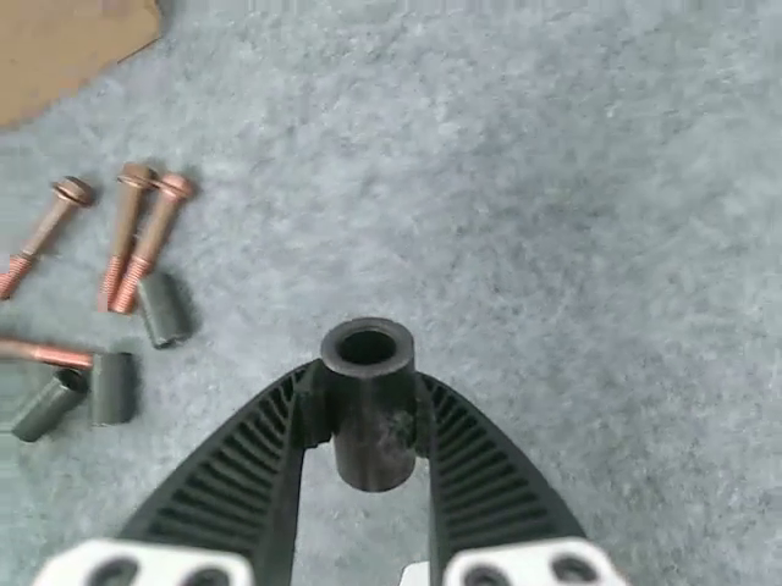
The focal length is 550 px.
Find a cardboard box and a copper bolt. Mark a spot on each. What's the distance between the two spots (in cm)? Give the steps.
Cardboard box: pixel (58, 43), depth: about 27.0 cm
Copper bolt: pixel (175, 188), depth: about 27.0 cm
Offset across the image: about 9.2 cm
Depth offset = 27.0 - 27.0 = 0.0 cm
Total distance = sqrt(offset across the image^2 + depth offset^2) = sqrt(9.2^2 + 0.0^2) = 9.2 cm
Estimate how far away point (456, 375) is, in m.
0.253
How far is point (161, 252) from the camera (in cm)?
28.1
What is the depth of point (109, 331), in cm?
27.8
